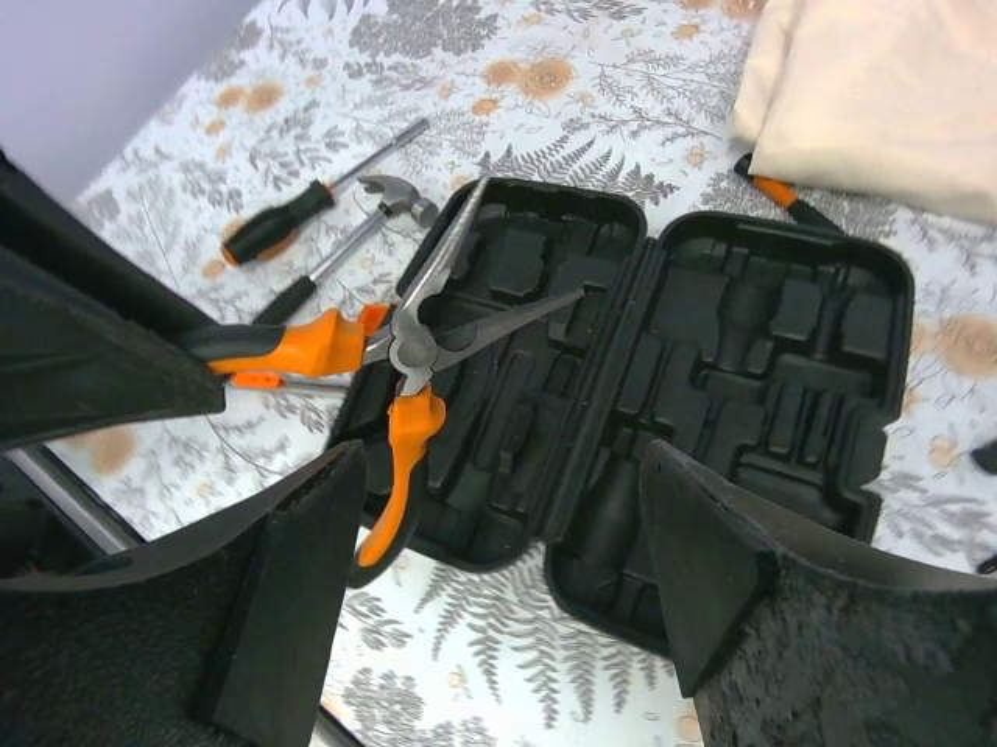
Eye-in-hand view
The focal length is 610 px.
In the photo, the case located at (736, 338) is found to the right of the gripper.
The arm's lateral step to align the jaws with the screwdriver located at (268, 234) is 18.3 cm to the left.
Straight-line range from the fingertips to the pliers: 6.6 cm.
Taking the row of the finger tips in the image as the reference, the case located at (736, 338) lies above it.
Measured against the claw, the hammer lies left.
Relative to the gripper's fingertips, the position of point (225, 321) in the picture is higher.
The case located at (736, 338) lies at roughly 36.0 cm from the camera.
